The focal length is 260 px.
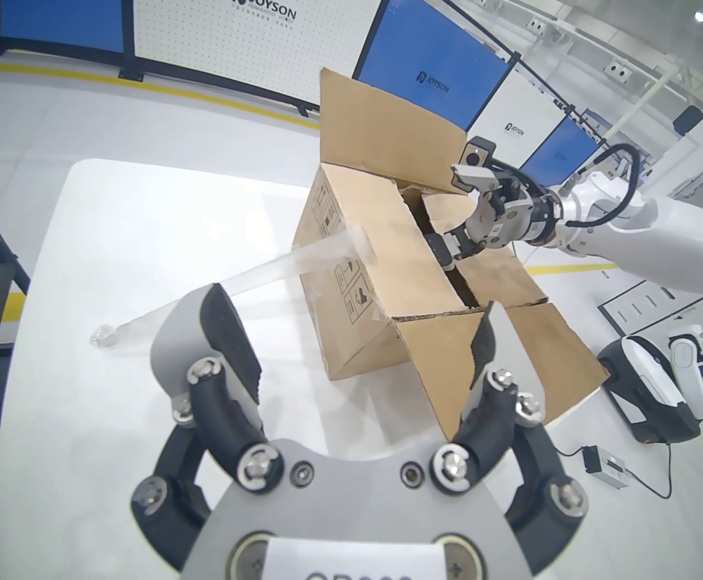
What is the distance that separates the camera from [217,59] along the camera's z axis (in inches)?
63.64

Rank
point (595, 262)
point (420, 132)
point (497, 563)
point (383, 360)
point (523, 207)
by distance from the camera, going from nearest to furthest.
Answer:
1. point (497, 563)
2. point (523, 207)
3. point (383, 360)
4. point (420, 132)
5. point (595, 262)

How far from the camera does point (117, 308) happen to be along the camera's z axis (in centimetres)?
28.5

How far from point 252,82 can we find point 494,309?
237.8cm

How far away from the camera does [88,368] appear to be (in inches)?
9.61

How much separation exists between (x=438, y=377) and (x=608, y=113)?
688.7 centimetres

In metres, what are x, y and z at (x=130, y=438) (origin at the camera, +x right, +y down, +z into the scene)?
(-0.211, 0.138, 0.230)

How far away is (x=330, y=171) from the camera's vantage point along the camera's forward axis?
33.0cm

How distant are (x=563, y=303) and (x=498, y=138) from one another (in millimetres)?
1937

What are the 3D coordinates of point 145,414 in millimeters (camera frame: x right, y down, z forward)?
(-207, 121, 245)

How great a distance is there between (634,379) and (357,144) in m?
2.257

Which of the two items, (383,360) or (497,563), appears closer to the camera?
(497,563)

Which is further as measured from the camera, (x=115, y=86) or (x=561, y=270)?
(x=561, y=270)

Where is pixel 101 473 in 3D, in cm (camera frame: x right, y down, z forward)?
(-22.2, 15.8, 20.7)

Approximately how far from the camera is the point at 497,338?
0.101 meters

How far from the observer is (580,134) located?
3.105 meters

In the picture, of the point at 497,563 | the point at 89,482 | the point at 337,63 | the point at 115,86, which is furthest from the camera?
the point at 337,63

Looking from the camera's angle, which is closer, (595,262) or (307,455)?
(307,455)

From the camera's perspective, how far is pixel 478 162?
34.7cm

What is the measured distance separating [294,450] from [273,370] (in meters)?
0.281

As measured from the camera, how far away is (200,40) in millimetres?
1509

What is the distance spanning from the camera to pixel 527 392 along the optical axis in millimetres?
85

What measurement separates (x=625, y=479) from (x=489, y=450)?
2.026m
